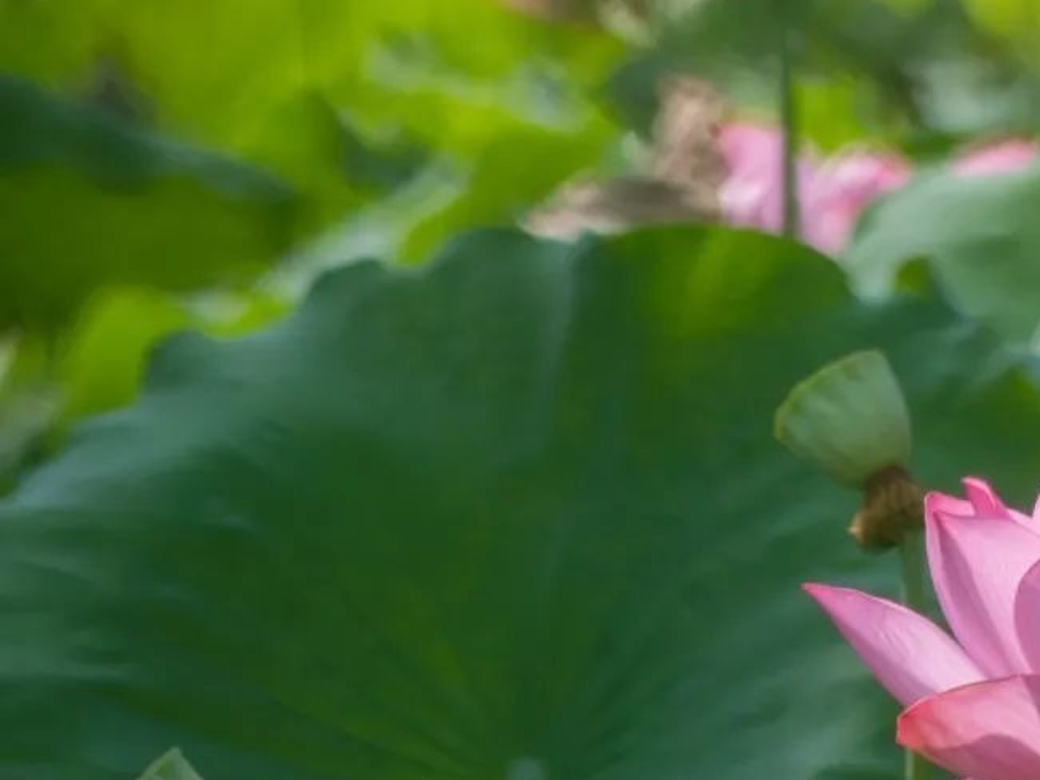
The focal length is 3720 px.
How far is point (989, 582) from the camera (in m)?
1.099
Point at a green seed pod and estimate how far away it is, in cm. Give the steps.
Location: (847, 419)
Edge pixels: (775, 433), (908, 408)
Size in the image = √((908 − 775)² + (433 − 408)²) = 135 px
True size ≈ 4.5 cm
Depth = focal length × true size ÷ size in the image = 3720 × 4.5 ÷ 135 = 124.0 cm
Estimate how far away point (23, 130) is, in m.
2.067
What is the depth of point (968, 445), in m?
1.470
